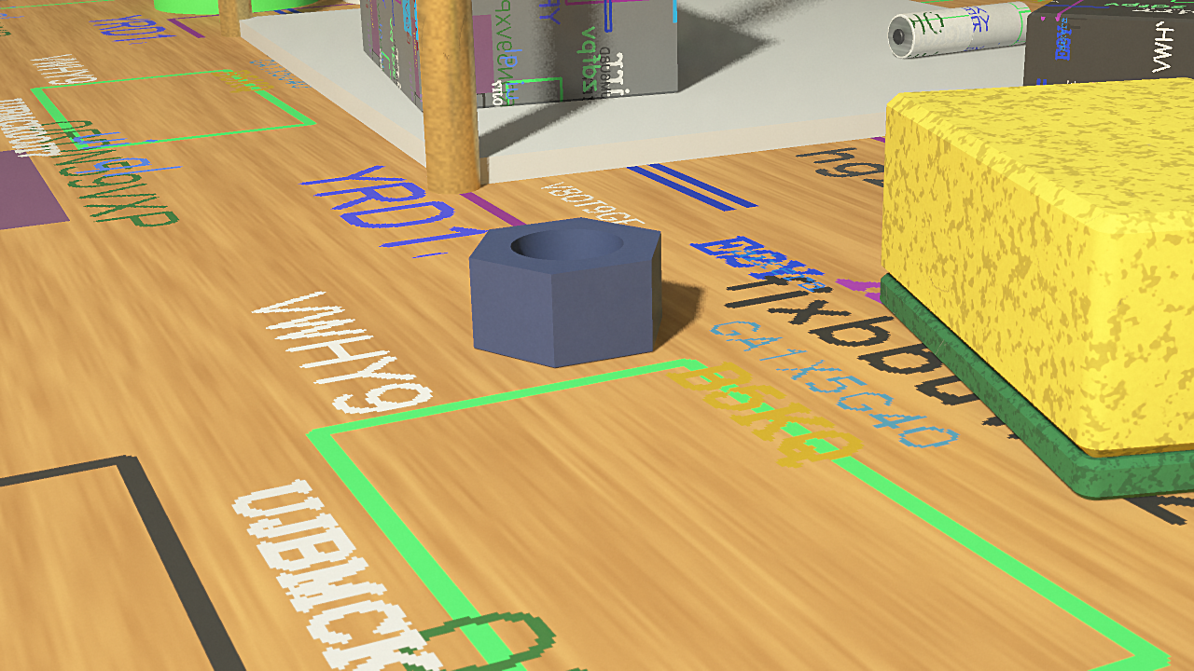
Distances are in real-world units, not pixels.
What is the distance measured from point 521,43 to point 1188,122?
23.4 centimetres

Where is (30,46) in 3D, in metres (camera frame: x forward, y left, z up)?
(0.641, 0.227, 0.116)

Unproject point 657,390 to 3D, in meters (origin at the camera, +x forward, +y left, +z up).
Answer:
(0.263, -0.010, -0.009)

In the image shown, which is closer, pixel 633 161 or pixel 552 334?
pixel 552 334

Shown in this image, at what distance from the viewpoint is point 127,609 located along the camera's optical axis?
7.78 inches

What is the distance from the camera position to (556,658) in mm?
184

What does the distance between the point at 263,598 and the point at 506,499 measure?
0.040 m

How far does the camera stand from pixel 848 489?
8.86 inches

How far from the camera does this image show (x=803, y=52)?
1.762 feet

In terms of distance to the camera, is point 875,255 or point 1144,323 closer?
point 1144,323

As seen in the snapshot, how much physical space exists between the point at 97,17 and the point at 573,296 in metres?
0.517

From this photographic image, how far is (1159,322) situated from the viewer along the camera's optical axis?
0.692 ft

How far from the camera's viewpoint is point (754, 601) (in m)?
0.195

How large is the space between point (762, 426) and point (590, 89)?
236 millimetres

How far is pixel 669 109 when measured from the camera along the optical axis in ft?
1.480

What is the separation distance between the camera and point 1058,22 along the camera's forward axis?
40.0 centimetres

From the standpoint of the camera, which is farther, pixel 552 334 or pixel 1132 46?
pixel 1132 46
